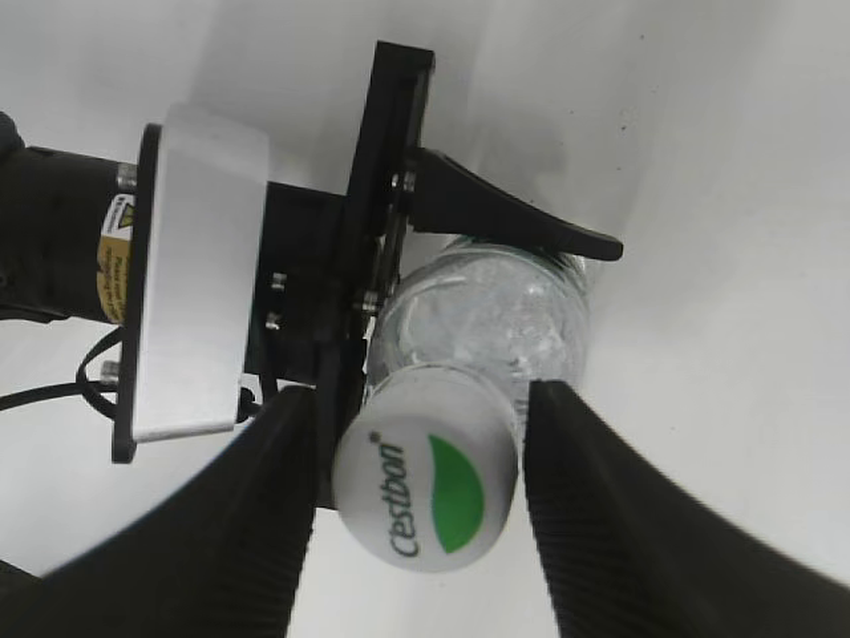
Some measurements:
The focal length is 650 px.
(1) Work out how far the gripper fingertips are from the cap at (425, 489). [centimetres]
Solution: approx 1.6 centimetres
